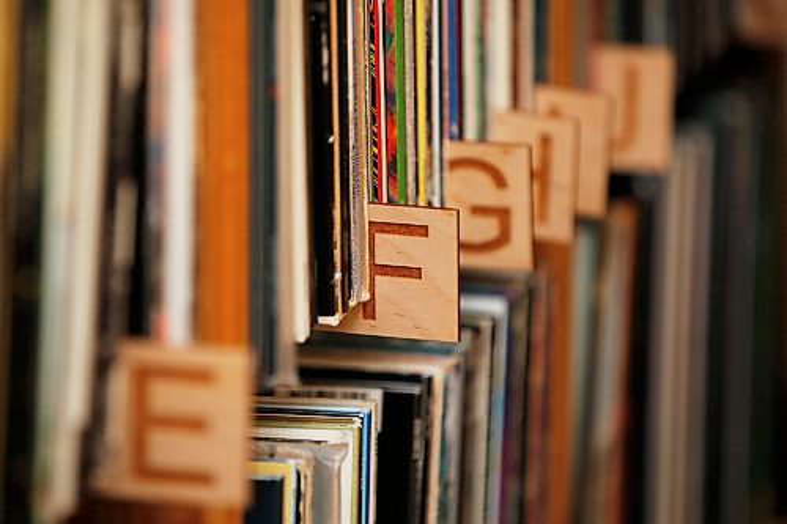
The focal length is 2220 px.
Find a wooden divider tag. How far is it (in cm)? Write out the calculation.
Pixel: (177, 427)
Edge pixels: (166, 502), (189, 348)
Size in the image = sqrt((189 - 166)^2 + (502 - 348)^2) = 156 px
Actual size ≈ 7.0 cm
Depth = focal length * actual size / size in the image = 2220 * 7.0 / 156 = 99.6 cm
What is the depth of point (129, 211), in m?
0.981
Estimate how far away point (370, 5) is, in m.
1.196
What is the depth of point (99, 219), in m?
0.953
